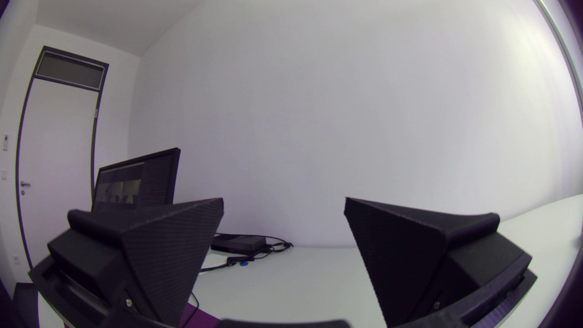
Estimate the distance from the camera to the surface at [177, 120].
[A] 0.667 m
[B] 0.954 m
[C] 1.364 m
C
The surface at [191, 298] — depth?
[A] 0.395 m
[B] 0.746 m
A
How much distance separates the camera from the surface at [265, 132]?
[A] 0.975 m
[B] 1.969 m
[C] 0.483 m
A
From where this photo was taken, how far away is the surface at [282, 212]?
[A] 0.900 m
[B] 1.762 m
A
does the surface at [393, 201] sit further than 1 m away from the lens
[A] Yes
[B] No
B
